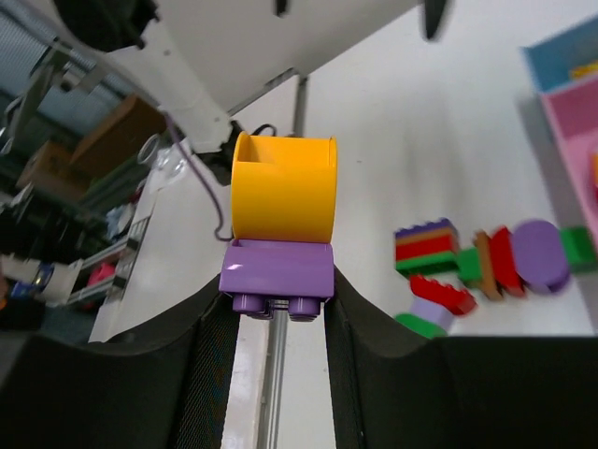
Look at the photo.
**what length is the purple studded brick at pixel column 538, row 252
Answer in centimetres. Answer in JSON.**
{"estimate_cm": 6.6}

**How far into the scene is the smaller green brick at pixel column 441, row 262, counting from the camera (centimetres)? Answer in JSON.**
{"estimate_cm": 37.9}

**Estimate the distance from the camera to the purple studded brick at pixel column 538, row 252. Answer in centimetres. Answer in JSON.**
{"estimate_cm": 32.0}

